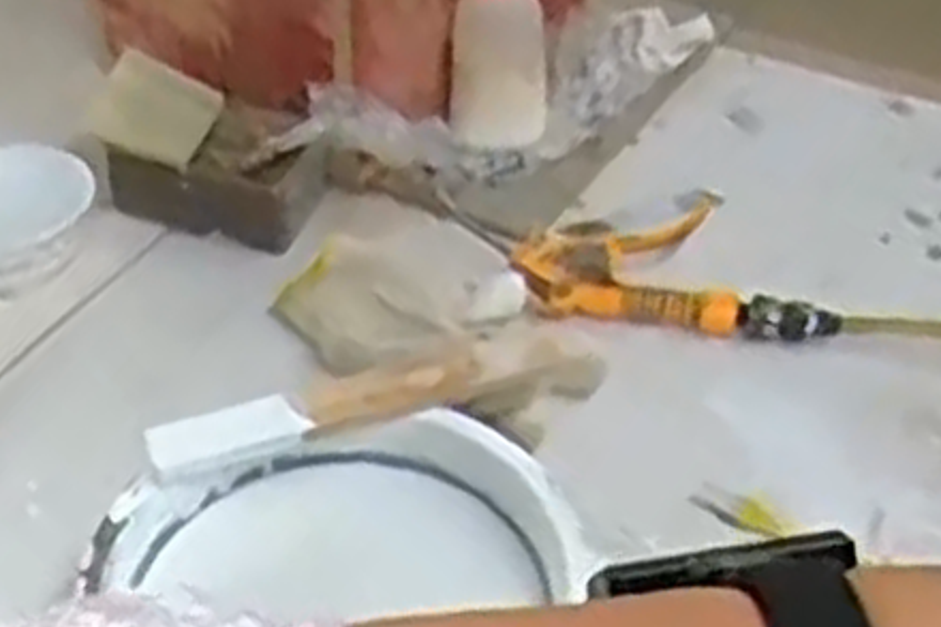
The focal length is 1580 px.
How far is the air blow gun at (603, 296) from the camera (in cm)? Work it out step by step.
Opposite edges: (523, 283), (840, 314)
Actual size: about 18.9 cm
Apparent size = sqrt((840 - 523)^2 + (314 - 283)^2) = 319 px
Depth = focal length * actual size / apparent size = 1580 * 18.9 / 319 = 93.6 cm
